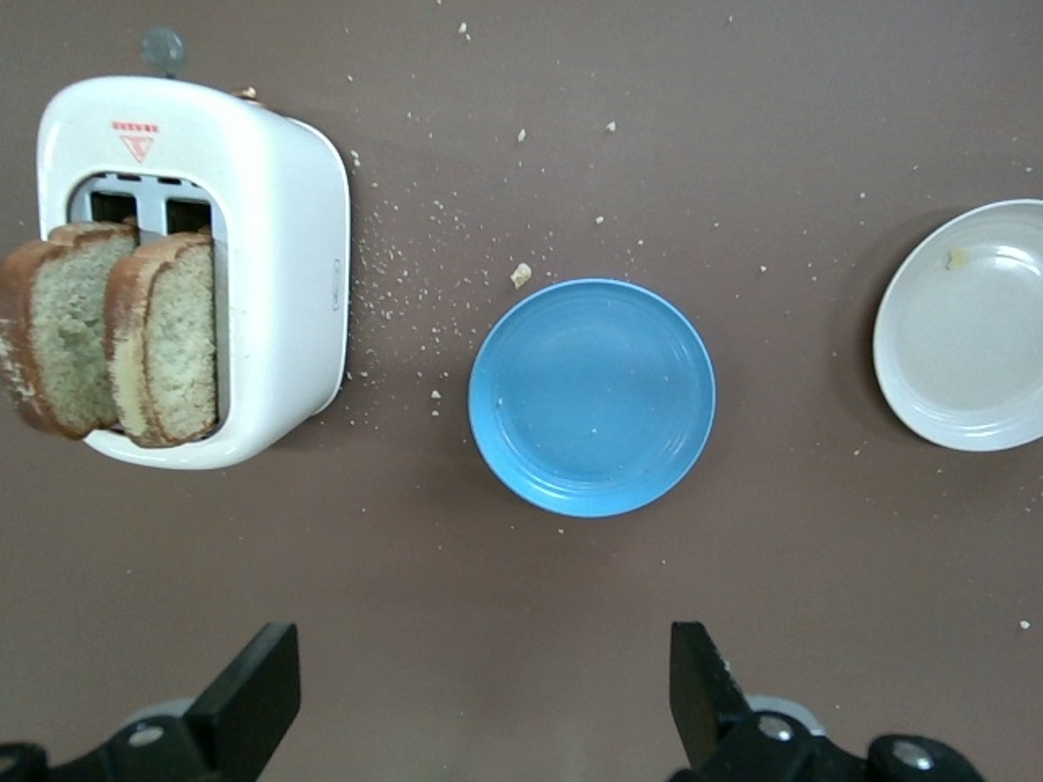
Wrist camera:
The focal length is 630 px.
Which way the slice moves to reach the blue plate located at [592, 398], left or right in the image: right.
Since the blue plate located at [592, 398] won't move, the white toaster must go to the right in the image to meet it.
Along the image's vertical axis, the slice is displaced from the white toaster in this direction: down.
